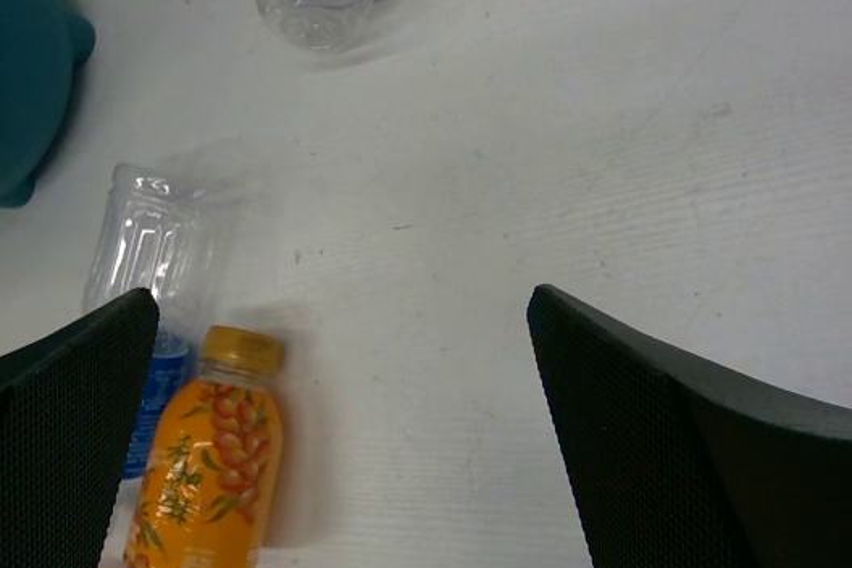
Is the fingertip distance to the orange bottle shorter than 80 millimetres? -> Nope
